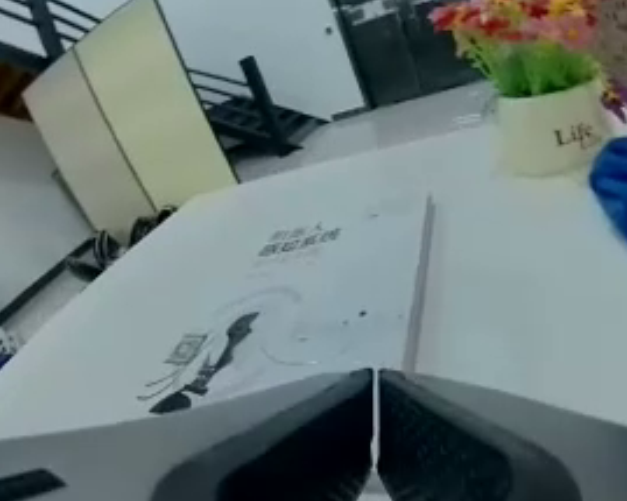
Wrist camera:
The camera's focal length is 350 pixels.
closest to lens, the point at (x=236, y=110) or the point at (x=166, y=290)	The point at (x=166, y=290)
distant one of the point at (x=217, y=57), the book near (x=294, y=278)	The point at (x=217, y=57)
